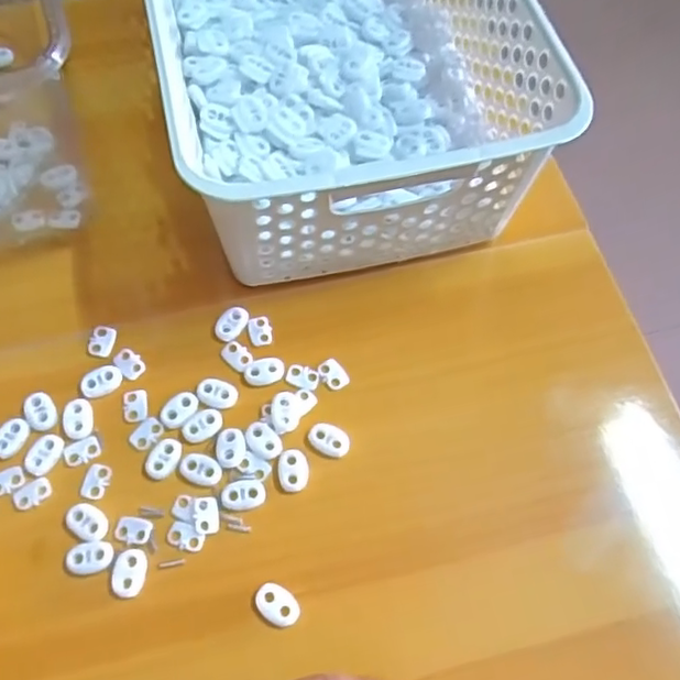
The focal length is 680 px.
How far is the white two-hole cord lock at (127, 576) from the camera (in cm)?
33.6
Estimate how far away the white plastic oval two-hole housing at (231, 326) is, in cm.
39.9
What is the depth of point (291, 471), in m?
0.36
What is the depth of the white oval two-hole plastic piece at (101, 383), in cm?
38.0
